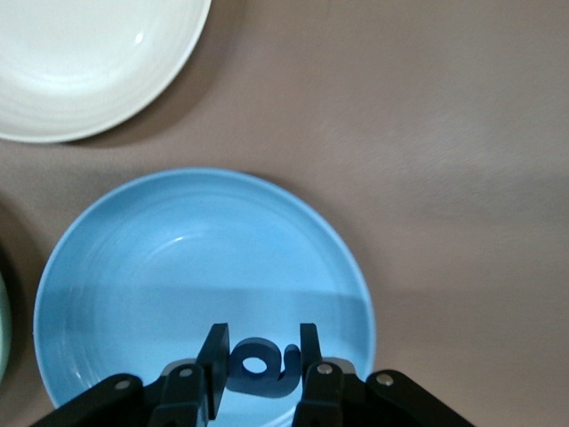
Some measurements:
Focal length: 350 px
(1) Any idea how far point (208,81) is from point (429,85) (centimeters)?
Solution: 13.5
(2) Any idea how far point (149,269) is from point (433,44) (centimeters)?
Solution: 22.3
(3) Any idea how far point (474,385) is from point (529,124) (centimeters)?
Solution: 17.3
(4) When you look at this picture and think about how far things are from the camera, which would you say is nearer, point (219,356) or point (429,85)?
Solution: point (219,356)
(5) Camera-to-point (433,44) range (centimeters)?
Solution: 20.5
